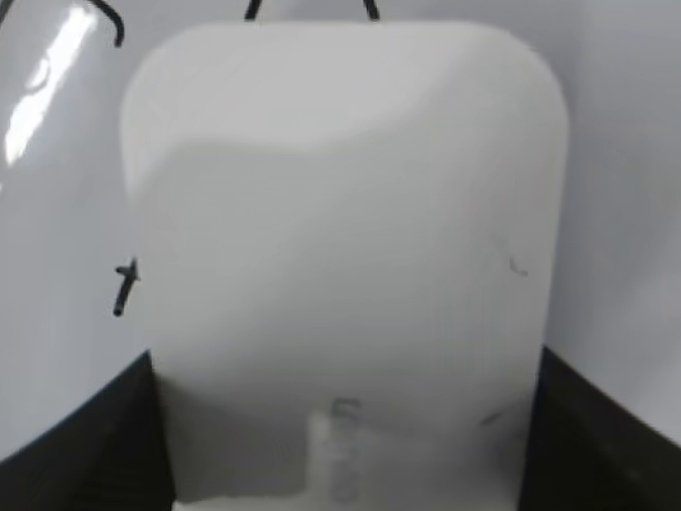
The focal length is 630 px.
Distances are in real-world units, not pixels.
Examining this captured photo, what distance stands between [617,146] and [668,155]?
0.01 meters

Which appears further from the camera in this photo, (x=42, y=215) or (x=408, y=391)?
(x=42, y=215)

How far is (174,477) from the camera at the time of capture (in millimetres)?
111

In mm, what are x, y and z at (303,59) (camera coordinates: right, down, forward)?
(-5, -27, 86)

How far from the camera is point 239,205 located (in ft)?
0.31

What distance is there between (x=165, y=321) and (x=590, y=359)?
10.6cm

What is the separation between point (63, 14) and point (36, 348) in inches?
3.46

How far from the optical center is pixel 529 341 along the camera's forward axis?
0.10m

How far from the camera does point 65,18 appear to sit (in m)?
0.15

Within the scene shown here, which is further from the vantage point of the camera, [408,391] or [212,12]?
[212,12]

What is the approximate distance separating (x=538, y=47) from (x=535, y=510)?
0.10 meters

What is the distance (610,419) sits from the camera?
0.09 m

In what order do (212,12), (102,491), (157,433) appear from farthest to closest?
(212,12), (157,433), (102,491)

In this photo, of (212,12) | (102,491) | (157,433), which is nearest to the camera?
(102,491)

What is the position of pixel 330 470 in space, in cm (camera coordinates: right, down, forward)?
(-0.2, 3.9, 11.3)

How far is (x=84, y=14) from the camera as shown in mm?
153

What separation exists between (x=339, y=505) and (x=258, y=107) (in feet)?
0.24

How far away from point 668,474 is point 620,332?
8.4 centimetres

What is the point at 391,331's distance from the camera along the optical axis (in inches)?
3.93

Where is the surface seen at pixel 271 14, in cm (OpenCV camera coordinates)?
(-1.6, -5.7, 14.8)

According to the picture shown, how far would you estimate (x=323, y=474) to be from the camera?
11.4 centimetres

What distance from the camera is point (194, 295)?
0.10 m

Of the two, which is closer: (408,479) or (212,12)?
(408,479)
